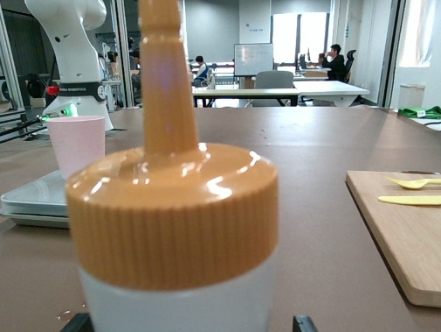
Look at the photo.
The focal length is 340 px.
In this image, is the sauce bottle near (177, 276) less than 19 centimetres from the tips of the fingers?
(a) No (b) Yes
(b)
